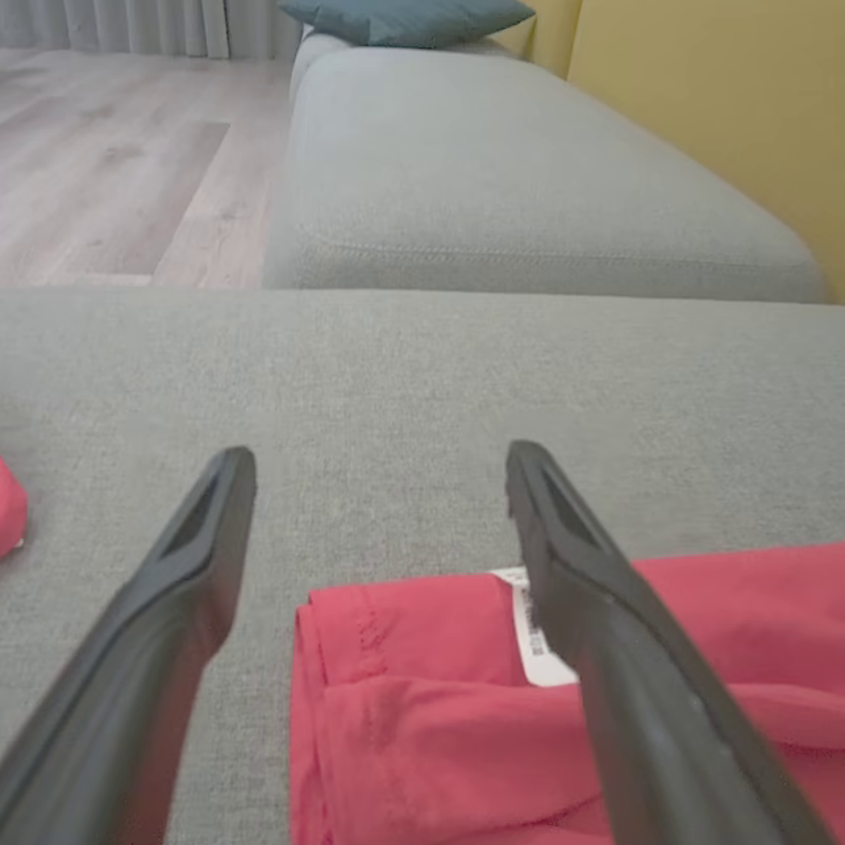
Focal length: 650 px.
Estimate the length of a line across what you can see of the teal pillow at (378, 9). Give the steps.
True size ≈ 64.2 cm
Edges: (282, 9), (532, 9)
Size in pixels = 532 − 282 = 250 px
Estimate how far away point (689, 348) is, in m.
0.370
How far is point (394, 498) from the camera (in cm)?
25.4
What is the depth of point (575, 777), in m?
0.163
